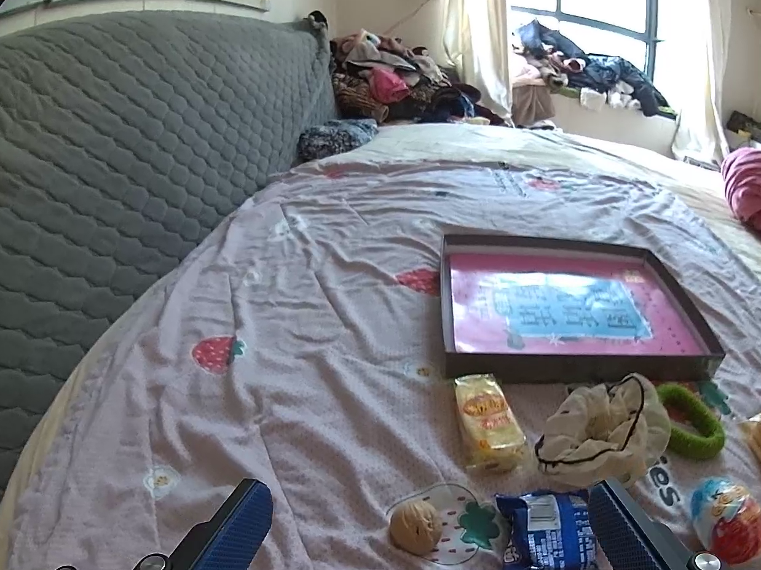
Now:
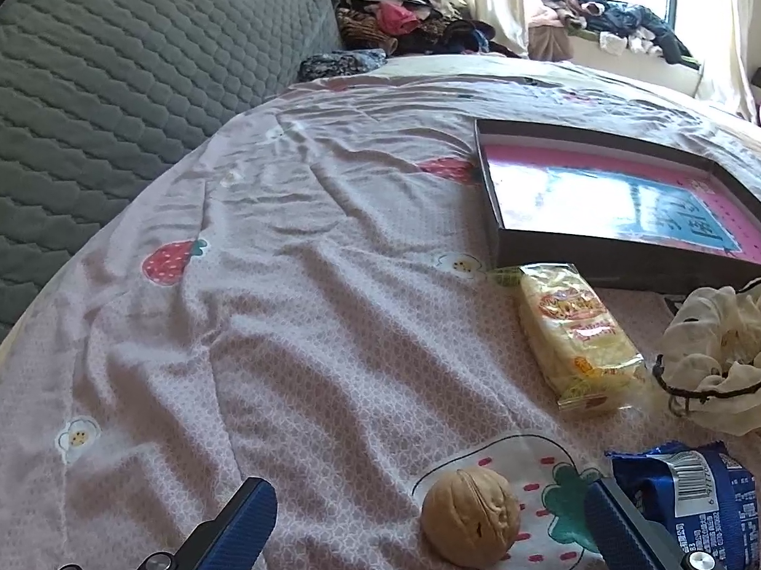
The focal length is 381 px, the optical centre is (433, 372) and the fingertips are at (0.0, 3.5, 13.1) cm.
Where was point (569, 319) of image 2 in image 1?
[481, 415]
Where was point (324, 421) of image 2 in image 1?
[336, 475]
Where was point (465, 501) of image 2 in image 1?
[410, 516]
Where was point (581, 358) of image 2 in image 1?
[484, 440]
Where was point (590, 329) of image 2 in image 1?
[494, 421]
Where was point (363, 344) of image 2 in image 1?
[358, 429]
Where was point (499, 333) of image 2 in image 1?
[442, 421]
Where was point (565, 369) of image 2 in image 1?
[475, 446]
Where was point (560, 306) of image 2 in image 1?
[477, 407]
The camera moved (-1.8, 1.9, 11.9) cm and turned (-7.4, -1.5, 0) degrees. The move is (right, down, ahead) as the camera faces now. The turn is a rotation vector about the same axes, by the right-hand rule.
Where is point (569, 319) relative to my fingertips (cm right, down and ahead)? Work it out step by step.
In image 1: (481, 415)
Lens distortion: too large to triangulate
Estimated depth ≈ 16.1 cm
Right of the camera ≈ 6.1 cm
Down from the camera ≈ -2.4 cm
From the fingertips = (right, down, depth) - fingertips = (6.1, -2.4, 16.1) - (0.0, 3.5, 13.1) = (6.1, -5.9, 3.0) cm
Would the fingertips close on that exact spot? no
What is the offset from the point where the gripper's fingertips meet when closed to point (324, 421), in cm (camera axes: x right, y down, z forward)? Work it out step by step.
In image 1: (336, 475)
Lens distortion: too large to triangulate
Estimated depth ≈ 14.7 cm
Right of the camera ≈ -4.4 cm
Down from the camera ≈ 2.0 cm
From the fingertips = (right, down, depth) - fingertips = (-4.4, 2.0, 14.7) - (0.0, 3.5, 13.1) = (-4.4, -1.5, 1.6) cm
Would the fingertips close on that exact spot? no
